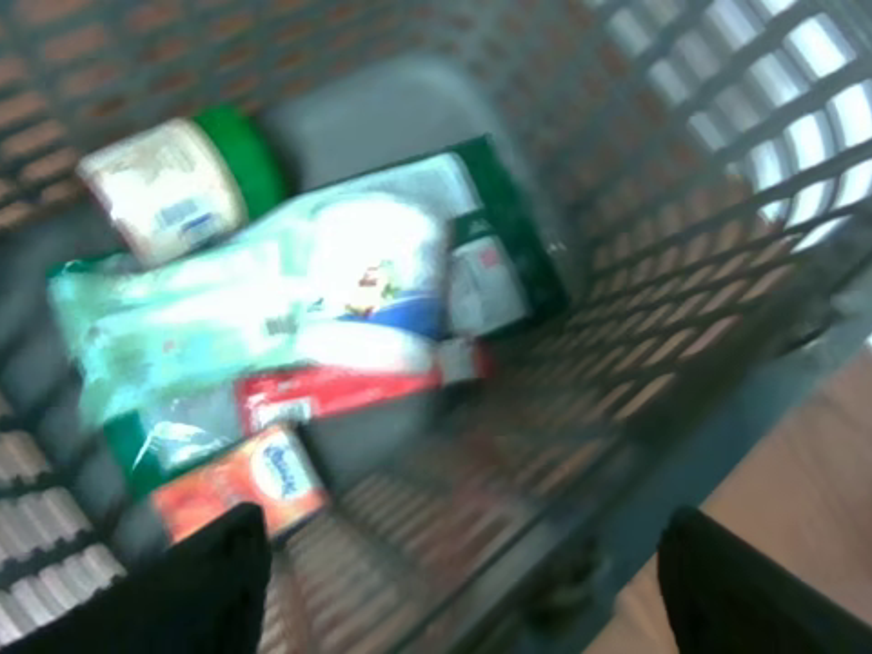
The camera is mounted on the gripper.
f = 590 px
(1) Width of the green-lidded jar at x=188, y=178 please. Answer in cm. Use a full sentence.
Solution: The real-world width of the green-lidded jar at x=188, y=178 is close to 6.4 cm.
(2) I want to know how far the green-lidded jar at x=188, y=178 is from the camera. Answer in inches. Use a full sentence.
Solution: Relative to the camera, the green-lidded jar at x=188, y=178 sits at a depth of 12.1 in.
